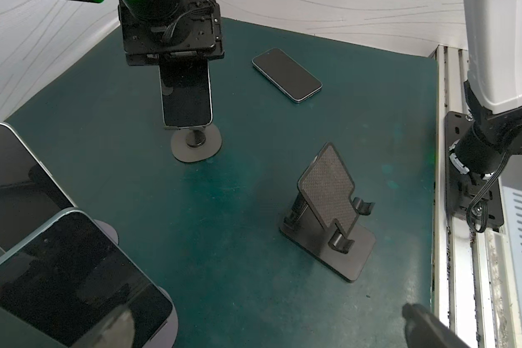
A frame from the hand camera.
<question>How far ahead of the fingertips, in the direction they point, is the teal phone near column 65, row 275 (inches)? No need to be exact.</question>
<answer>About 3 in, forward only.</answer>
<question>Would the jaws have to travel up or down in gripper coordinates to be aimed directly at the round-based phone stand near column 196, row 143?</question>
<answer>Move down.</answer>
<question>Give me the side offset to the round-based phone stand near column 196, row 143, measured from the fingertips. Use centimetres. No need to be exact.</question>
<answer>12 cm left, approximately.</answer>
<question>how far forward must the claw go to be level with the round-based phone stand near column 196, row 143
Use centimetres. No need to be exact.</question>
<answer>36 cm or so.</answer>
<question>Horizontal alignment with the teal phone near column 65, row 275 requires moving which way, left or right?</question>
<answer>My answer: left.</answer>
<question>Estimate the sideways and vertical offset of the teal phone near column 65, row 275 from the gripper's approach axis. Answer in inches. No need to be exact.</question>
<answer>It's 6 in left and 3 in down in the gripper's frame.</answer>
